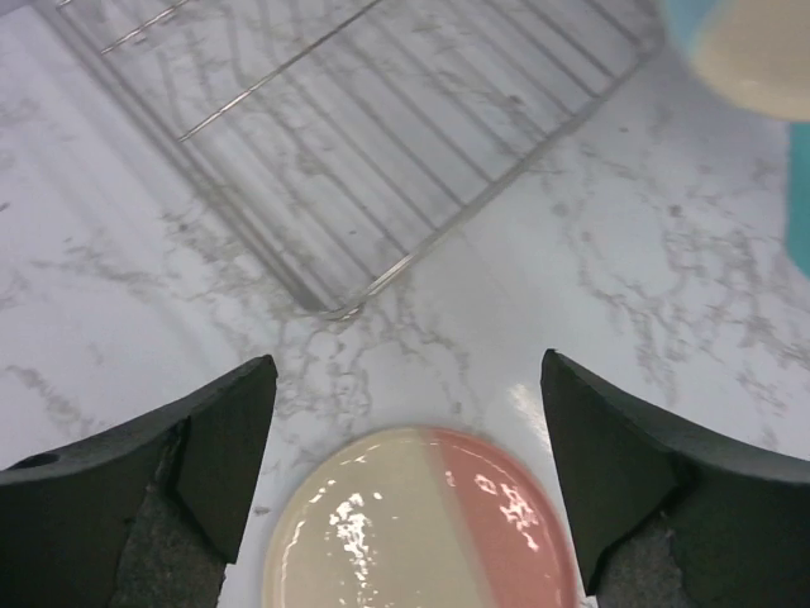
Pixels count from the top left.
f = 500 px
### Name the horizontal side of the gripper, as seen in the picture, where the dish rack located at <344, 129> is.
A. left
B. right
A. left

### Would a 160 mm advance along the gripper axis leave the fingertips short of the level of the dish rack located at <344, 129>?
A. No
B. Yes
B. Yes

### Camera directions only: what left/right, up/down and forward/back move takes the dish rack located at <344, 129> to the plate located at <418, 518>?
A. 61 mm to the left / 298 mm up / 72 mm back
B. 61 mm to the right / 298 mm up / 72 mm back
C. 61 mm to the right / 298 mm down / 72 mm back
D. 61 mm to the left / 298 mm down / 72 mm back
C. 61 mm to the right / 298 mm down / 72 mm back

